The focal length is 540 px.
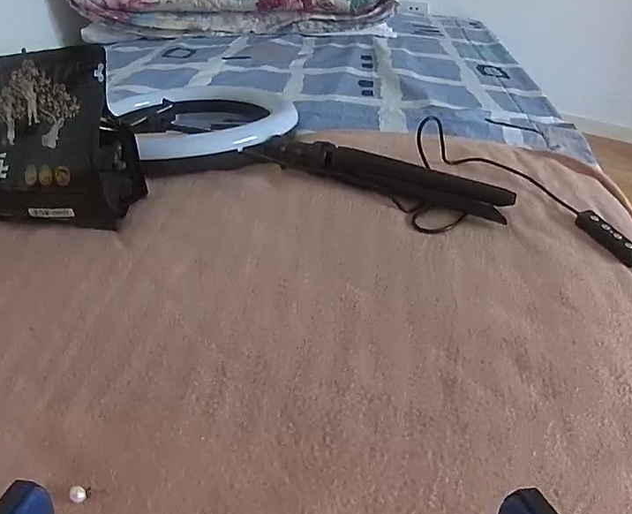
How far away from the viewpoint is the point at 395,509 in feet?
0.754

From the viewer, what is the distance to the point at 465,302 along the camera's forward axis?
355mm

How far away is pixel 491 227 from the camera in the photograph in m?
0.439

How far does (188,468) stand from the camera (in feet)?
0.796

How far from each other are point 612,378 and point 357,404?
0.164 meters

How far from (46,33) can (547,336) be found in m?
1.189

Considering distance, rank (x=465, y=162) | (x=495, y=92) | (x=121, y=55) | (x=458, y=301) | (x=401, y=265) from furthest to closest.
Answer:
(x=121, y=55) → (x=495, y=92) → (x=465, y=162) → (x=401, y=265) → (x=458, y=301)

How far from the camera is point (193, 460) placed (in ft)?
0.810

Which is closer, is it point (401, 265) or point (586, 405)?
point (586, 405)

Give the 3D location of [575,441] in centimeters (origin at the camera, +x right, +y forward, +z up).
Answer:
(14.4, 26.0, -9.5)

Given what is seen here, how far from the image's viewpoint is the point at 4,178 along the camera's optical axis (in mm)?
418

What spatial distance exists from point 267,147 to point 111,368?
0.950ft

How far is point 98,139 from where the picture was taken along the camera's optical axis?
15.20 inches

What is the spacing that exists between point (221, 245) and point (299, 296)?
0.084 meters

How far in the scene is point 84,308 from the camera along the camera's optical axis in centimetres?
34.0

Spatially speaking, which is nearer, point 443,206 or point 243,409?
point 243,409

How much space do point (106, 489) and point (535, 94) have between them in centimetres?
86.1

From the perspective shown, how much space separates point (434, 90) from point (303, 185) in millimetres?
408

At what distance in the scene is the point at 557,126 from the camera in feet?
2.249

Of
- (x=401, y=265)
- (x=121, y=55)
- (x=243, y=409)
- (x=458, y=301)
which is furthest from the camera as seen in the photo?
(x=121, y=55)

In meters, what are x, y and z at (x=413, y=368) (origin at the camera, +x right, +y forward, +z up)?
(0.056, 0.302, -0.063)

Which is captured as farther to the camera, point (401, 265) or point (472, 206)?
point (472, 206)

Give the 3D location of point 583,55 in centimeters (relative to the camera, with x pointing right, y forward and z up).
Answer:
(83.1, 146.2, 64.3)
